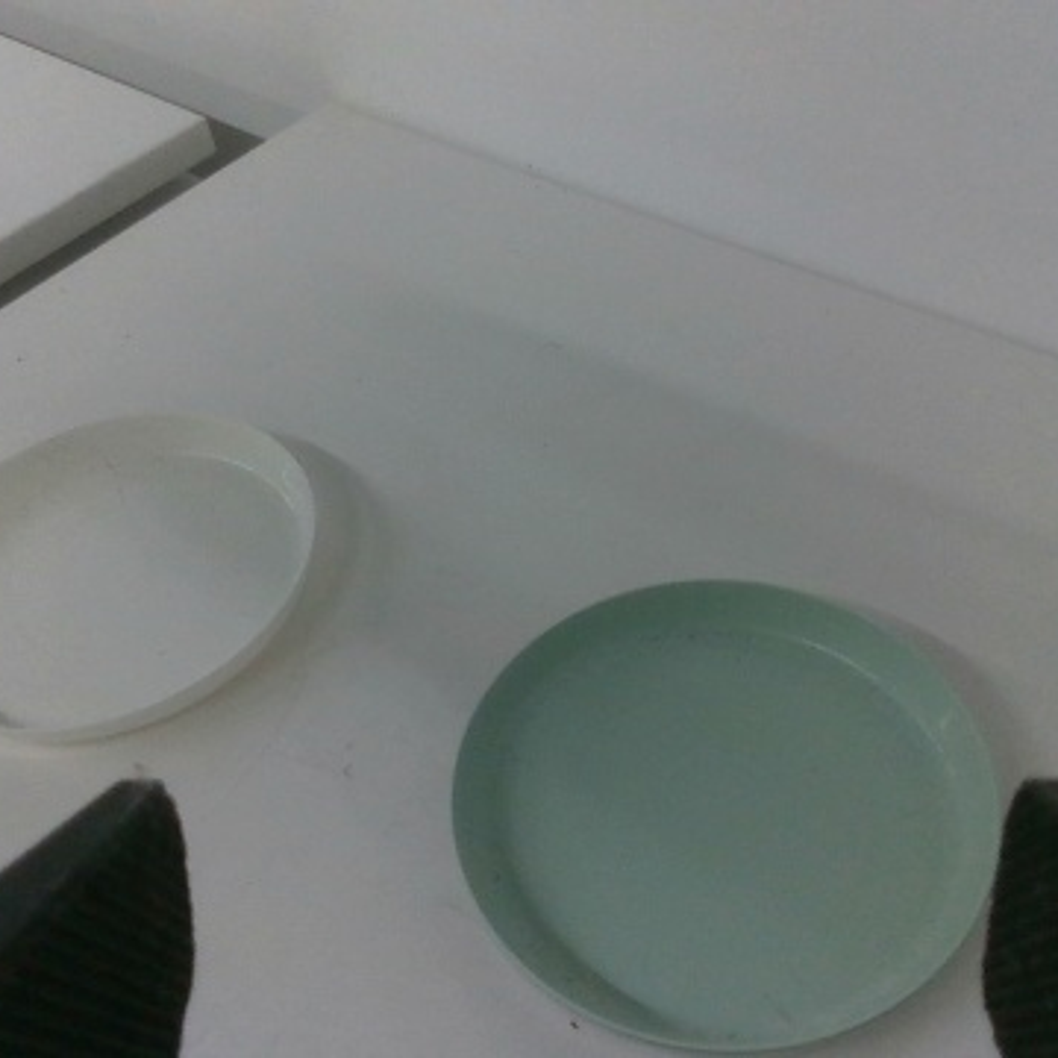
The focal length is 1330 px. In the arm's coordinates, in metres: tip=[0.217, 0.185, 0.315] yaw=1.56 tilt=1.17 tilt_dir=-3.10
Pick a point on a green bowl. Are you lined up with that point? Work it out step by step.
Green bowl: pixel (724, 809)
Spot straight below the gripper: below the image
Offset right in the image ≈ 0.032 m
Offset up in the image ≈ 0.212 m
Image right, in the arm's axes = (cos(yaw), sin(yaw)) = (cos(1.56), sin(1.56)) = (0.011, 1.000)
Image up, in the arm's axes = (-sin(yaw), cos(yaw)) = (-1.000, 0.011)
Move = offset right · image right + offset up · image up = 0.032 · (0.011, 1.000) + 0.212 · (-1.000, 0.011) = (-0.212, 0.034) m
Goal = tip + move = (0.217, 0.185) + (-0.212, 0.034) = (0.005, 0.219) m
Length of the move = √((-0.212)² + 0.034²) = 0.215 m
Lined up (within 0.02 m)? 0.215 ≥ 0.02, so no
